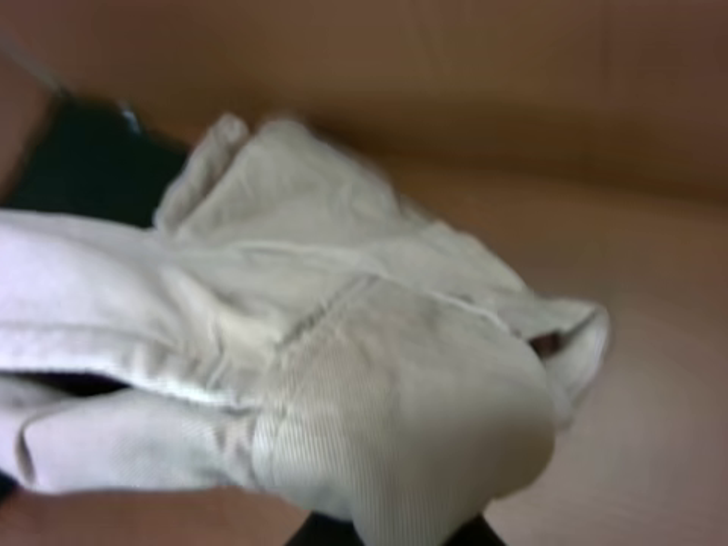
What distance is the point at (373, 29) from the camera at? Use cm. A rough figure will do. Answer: About 43 cm.
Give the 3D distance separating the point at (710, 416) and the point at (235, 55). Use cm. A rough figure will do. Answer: ~58 cm
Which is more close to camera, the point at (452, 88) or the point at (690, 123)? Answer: The point at (690, 123), by the look of it.
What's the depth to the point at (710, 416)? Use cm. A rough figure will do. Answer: About 39 cm.
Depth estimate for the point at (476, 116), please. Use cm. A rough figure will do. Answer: Around 49 cm.
